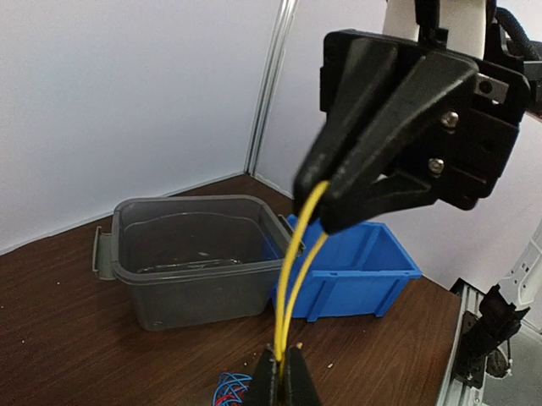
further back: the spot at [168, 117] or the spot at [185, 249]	The spot at [168, 117].
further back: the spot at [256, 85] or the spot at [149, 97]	The spot at [256, 85].
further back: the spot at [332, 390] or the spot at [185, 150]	The spot at [185, 150].
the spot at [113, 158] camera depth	53.0 cm.
